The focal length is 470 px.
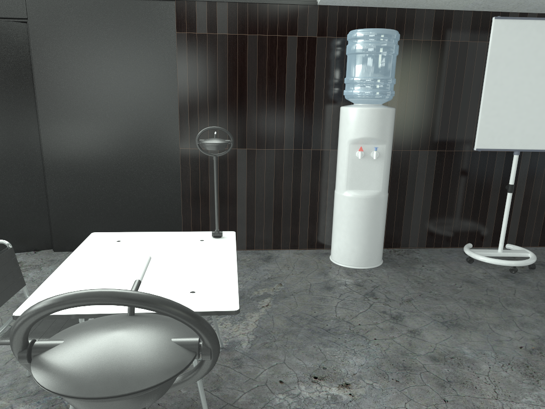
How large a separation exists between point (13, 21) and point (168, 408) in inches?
121

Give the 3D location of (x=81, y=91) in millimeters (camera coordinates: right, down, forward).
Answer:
(-1480, -871, 3651)

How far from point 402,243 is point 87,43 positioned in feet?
10.1

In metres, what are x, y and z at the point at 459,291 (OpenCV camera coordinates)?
(1.32, 0.61, 3.33)

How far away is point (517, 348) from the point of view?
2598mm

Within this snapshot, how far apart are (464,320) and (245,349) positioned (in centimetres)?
138

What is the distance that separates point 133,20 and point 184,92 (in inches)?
25.4

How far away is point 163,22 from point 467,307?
2990 millimetres

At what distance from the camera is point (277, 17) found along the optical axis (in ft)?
12.0

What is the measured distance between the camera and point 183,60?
12.0 ft

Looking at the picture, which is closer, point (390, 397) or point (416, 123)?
point (390, 397)

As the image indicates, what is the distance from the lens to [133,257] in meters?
1.97

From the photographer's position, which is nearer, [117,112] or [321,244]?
[117,112]

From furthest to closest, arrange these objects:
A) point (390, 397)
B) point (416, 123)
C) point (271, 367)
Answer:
point (416, 123)
point (271, 367)
point (390, 397)

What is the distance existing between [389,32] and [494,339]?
2.12m

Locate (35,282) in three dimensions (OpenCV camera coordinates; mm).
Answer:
(-1673, 551, 3337)

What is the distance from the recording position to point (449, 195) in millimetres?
4123

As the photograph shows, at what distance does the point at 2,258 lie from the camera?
76.9 inches

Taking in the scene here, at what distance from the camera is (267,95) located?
3.77 meters

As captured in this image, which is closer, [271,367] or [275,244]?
[271,367]

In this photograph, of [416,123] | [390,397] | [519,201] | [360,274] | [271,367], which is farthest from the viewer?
[519,201]

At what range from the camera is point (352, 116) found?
3.45 meters

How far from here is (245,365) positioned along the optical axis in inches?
94.3
